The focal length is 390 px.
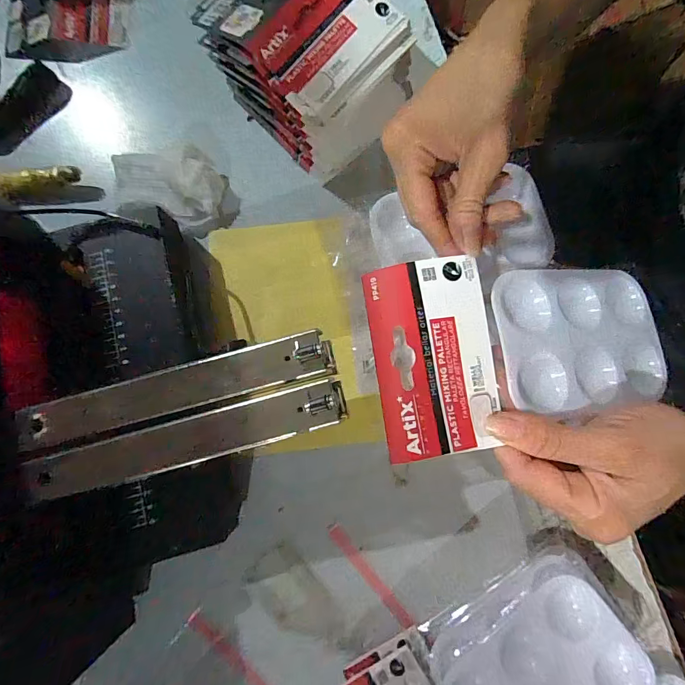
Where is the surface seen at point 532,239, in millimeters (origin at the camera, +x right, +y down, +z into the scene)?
(140, -76, 276)

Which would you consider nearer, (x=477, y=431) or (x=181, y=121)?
(x=477, y=431)

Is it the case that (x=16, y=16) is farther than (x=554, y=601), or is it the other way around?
(x=16, y=16)

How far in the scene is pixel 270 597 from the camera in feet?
1.064

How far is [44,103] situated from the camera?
380 mm

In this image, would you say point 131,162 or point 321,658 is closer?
point 321,658

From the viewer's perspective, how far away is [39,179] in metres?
0.357

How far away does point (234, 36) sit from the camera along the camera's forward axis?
0.268 metres

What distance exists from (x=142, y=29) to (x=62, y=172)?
173 mm

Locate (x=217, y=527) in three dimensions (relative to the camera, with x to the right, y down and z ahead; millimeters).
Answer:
(-93, 137, 312)

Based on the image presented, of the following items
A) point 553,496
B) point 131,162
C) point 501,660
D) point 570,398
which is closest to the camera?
point 553,496

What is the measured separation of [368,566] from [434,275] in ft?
0.786

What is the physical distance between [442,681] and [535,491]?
0.176m

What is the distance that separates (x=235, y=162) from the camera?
0.374m

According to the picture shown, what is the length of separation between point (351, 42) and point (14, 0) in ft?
1.224

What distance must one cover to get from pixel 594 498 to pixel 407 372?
0.335ft

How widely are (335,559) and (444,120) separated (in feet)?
1.043

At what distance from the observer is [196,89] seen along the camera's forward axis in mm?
383

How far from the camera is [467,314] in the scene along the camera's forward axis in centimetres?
20.5

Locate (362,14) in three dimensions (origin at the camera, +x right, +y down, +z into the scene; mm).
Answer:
(15, -238, 270)

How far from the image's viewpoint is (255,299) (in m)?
0.350

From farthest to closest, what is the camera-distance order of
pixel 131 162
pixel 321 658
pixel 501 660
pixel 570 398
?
pixel 131 162 > pixel 321 658 > pixel 501 660 > pixel 570 398

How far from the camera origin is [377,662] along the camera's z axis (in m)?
0.294
